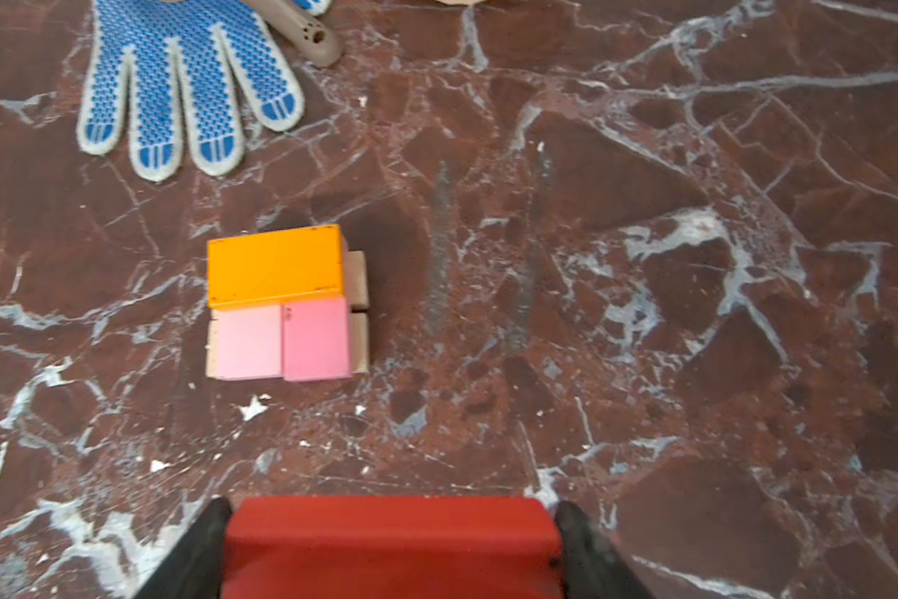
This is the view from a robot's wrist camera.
**wondering how long the orange block located at <270, 265> is**
2.3 inches

**I'm wondering whether the orange block located at <270, 265> is less wide than 1.8 inches. Write 1 for yes and 0 for no.**
1

**What's the distance from my viewpoint to the red block located at <391, 587>?**
3.2 inches

